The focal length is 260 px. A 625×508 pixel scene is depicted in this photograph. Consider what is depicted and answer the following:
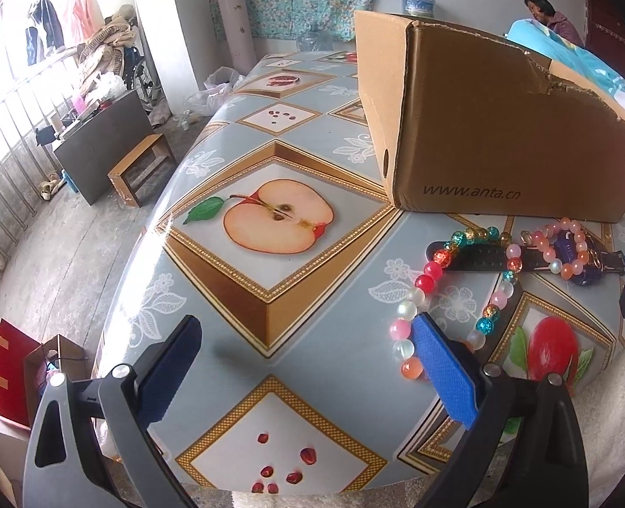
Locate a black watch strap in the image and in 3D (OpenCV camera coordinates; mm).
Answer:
(483, 258), at (102, 3, 133)

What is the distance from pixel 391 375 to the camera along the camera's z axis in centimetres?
10.5

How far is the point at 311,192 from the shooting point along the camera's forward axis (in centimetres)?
17.7

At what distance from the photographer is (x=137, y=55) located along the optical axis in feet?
3.853

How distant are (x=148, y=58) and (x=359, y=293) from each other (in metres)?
2.208

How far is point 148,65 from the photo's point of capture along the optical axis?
1286 mm

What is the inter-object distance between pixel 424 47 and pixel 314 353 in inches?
5.71

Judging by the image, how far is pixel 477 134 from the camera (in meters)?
0.107

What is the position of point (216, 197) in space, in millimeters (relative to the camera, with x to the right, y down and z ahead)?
(-70, -42, 179)

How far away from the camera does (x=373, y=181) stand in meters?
0.181

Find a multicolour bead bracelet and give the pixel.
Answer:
(425, 283)

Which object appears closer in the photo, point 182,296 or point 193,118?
point 182,296

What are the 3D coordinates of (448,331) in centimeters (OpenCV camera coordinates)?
(6.8, 3.9, 11.4)

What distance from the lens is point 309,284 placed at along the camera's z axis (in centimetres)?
13.6

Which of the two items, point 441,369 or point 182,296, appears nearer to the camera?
point 441,369

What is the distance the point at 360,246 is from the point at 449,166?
7.0 centimetres

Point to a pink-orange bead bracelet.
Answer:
(567, 268)

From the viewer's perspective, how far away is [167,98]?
4.592 feet

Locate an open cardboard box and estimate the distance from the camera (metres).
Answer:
(495, 137), 0.105 metres

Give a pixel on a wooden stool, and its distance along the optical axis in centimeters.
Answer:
(139, 175), 95.2 centimeters

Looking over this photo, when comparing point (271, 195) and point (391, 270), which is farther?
point (271, 195)

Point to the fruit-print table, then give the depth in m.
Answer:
[304,349], 0.116 m

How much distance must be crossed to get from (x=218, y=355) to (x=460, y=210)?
0.169 m
